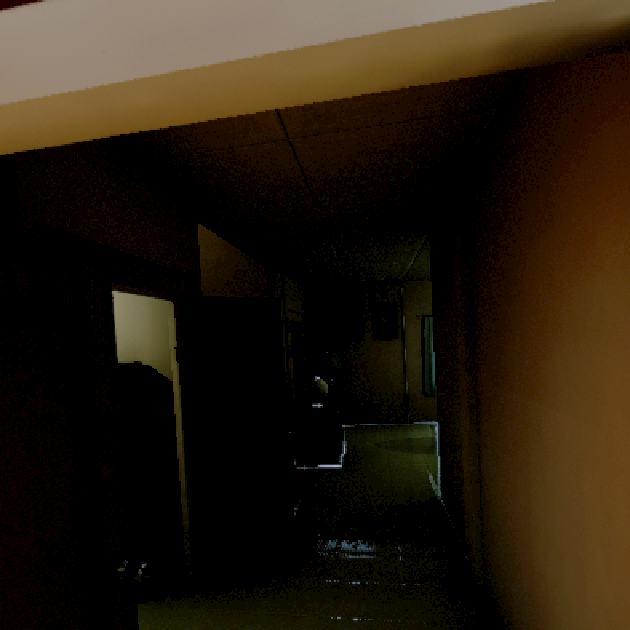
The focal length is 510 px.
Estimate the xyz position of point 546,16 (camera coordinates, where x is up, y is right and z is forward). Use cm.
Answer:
(33, 26, 66)

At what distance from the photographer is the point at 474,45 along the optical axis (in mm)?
705

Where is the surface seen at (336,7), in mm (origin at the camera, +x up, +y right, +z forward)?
(357, 19, 656)

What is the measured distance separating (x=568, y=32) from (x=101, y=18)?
59cm

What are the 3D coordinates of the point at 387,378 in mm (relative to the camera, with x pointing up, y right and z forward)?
(-1339, 1394, 10441)

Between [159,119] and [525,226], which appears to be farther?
[525,226]

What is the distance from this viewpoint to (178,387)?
3.53 meters

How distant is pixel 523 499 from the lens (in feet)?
7.81

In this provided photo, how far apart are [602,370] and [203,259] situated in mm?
6213

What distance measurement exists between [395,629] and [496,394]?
60.5 inches

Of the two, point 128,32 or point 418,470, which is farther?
point 418,470

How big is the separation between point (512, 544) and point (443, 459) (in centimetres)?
257

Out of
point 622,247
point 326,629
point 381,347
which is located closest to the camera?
point 622,247

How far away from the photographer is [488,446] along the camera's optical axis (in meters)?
3.08

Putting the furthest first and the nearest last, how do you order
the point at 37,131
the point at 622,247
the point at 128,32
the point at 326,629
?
the point at 326,629 > the point at 622,247 > the point at 37,131 > the point at 128,32

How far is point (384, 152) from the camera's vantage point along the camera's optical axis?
3100 millimetres

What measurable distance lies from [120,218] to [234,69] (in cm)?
212

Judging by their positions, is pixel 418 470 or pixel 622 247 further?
pixel 418 470

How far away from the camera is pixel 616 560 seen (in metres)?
1.48

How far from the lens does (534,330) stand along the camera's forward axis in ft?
7.13

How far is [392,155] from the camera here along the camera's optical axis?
10.4 feet

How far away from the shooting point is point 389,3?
25.6 inches

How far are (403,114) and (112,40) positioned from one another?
2.11 meters
